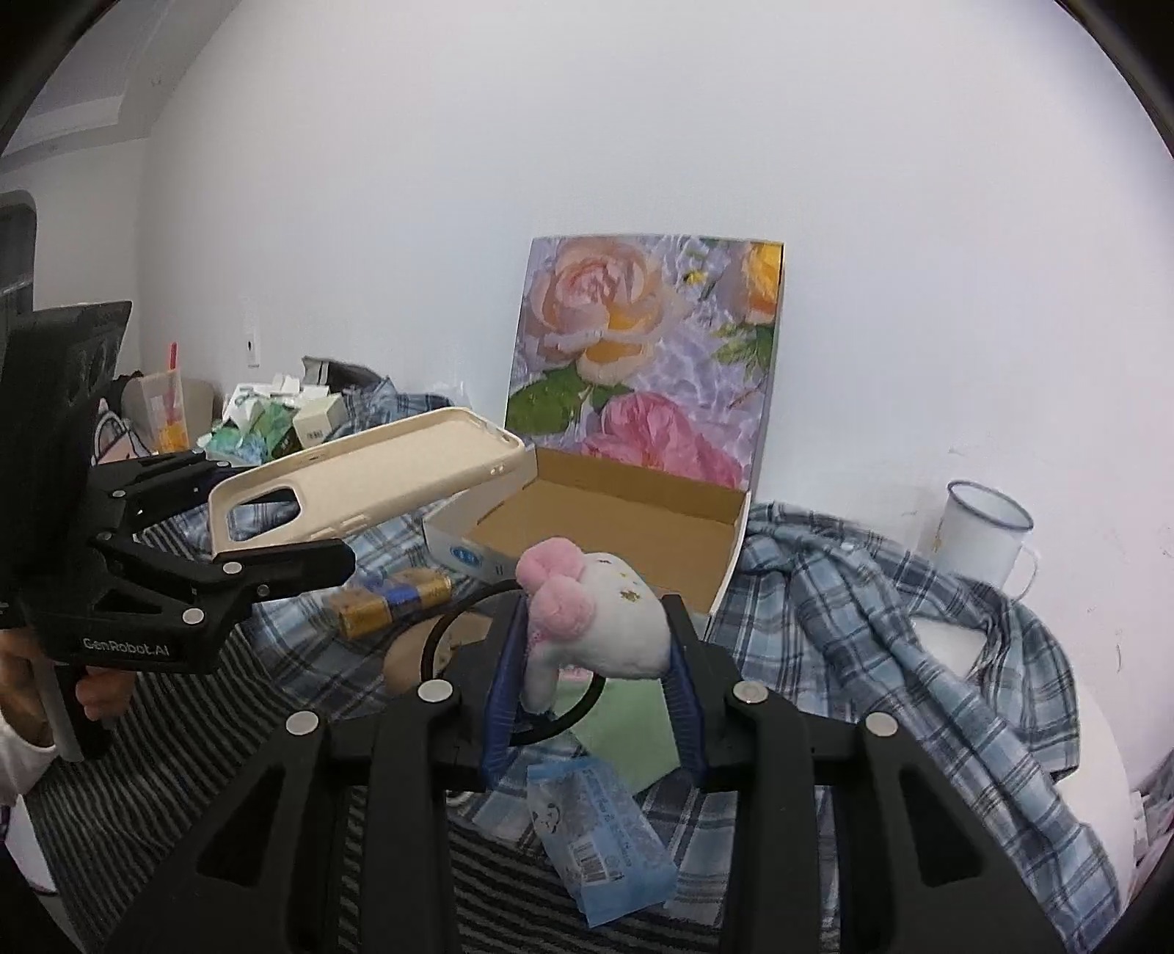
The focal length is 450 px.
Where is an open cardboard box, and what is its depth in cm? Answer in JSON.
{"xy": [608, 514], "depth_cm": 43.4}
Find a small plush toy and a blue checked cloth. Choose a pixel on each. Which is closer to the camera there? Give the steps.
Small plush toy: pixel (602, 624), depth ≈ 9.9 cm
Blue checked cloth: pixel (843, 587), depth ≈ 29.5 cm
Compare the depths: 9.9 < 29.5
Closer to the camera: small plush toy
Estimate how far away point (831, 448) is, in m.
0.447
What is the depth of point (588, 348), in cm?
47.9
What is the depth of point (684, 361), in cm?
43.4
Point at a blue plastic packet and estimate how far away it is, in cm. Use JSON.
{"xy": [602, 843], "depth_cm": 13.3}
